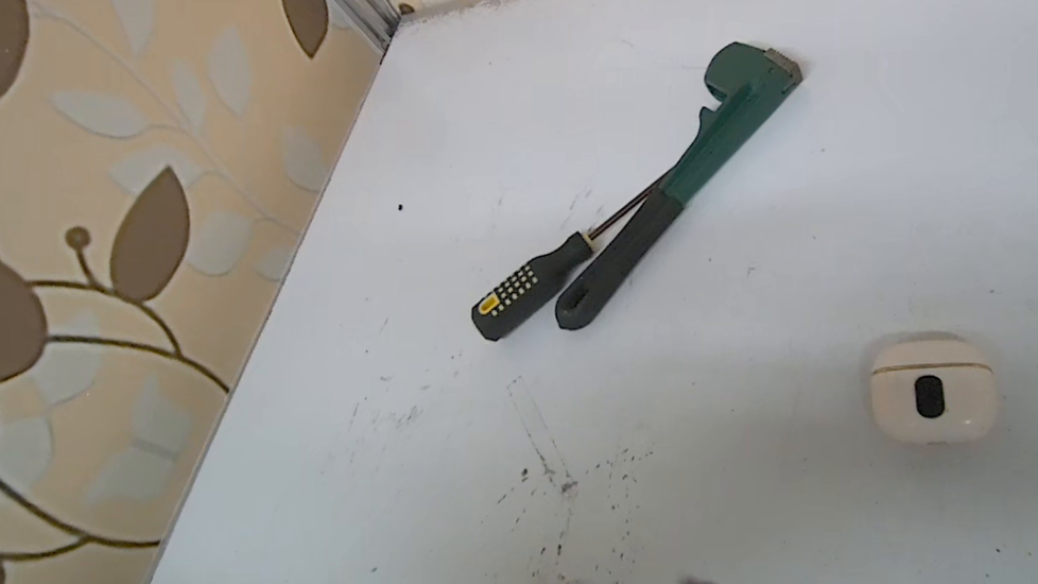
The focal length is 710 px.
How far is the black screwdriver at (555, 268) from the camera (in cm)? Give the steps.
Actual size ≈ 13.7 cm
Endpoints: (476, 328), (641, 203)
Apparent size = √((641 - 476)² + (328 - 203)²) = 207 px
Distance from the camera = focal length × actual size / apparent size = 710 × 13.7 / 207 = 47.0 cm
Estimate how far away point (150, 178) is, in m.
0.61
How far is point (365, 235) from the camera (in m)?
0.62
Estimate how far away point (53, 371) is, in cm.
54.4
